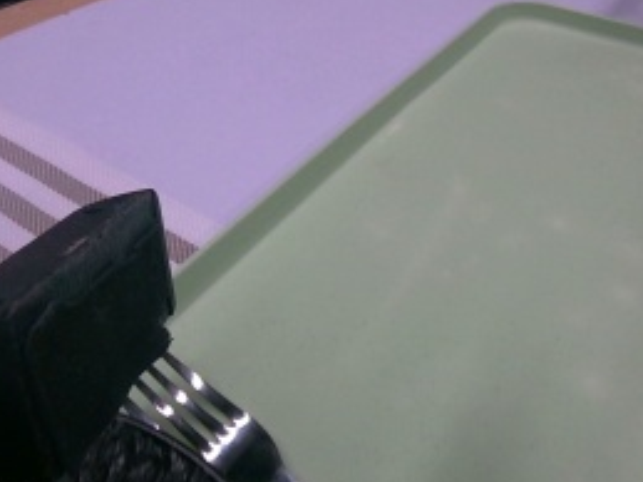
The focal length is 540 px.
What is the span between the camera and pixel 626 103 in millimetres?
292

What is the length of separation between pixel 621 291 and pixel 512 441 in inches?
3.17

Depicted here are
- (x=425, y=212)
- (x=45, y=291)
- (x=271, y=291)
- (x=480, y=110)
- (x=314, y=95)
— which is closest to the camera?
(x=45, y=291)

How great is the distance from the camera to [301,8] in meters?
0.409

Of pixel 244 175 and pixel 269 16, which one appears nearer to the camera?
pixel 244 175

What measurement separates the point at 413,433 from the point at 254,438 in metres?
0.049

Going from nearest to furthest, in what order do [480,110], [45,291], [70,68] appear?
[45,291]
[480,110]
[70,68]

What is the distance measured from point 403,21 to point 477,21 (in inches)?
2.36

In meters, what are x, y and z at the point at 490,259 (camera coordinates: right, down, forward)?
(0.069, 0.008, 0.215)

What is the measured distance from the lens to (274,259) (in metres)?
0.222

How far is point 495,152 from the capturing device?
26.4 cm

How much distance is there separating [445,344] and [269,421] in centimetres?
6.5

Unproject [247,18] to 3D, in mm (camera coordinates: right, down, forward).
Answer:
(-53, -162, 400)

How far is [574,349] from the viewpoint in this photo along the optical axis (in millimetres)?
182

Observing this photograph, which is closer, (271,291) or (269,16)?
(271,291)

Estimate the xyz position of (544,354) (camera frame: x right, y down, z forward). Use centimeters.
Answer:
(7.9, 4.0, 18.2)

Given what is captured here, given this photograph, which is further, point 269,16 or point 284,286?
point 269,16

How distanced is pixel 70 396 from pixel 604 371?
0.168 meters

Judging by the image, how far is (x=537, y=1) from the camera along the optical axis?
36.7 cm

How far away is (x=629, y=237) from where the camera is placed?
0.715 ft

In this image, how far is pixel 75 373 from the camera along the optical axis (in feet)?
0.225

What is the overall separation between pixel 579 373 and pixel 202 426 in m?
0.125

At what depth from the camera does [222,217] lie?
0.246m
